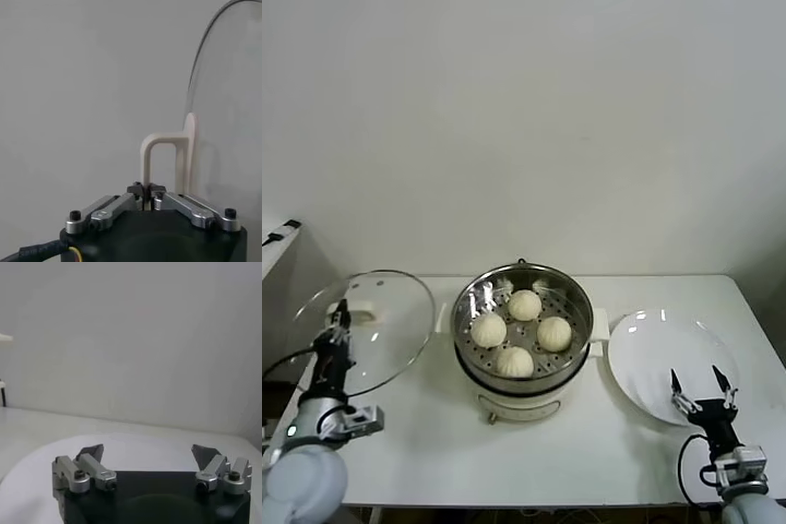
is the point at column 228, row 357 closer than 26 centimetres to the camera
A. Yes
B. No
B
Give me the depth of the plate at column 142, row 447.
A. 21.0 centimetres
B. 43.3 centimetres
B
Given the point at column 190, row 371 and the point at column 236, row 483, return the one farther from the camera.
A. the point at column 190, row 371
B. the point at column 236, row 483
A
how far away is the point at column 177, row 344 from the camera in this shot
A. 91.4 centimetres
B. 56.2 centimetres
B
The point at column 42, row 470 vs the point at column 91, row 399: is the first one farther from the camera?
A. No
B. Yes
A
